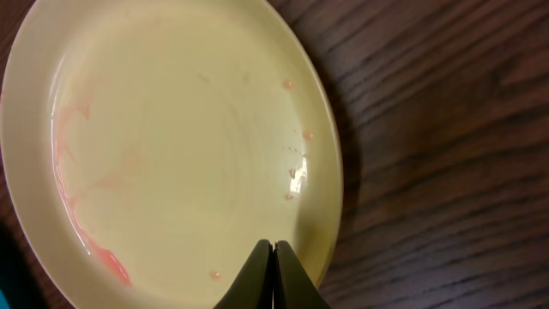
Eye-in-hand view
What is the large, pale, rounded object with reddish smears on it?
A cream-coloured plate.
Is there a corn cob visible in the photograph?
No, there is not.
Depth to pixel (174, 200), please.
0.136 m
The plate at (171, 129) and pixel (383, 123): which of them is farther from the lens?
the plate at (171, 129)
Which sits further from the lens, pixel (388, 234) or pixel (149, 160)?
pixel (149, 160)
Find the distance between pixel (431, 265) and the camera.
0.111 m
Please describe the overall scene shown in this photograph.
A pale, rounded plate marked with reddish smears and small spots rests on a dark brown surface with a wood-like grain. A dark, pointed shape, apparently part of the gripper, extends into view from the bottom edge. Part of a dark and blue item is visible at the lower left.
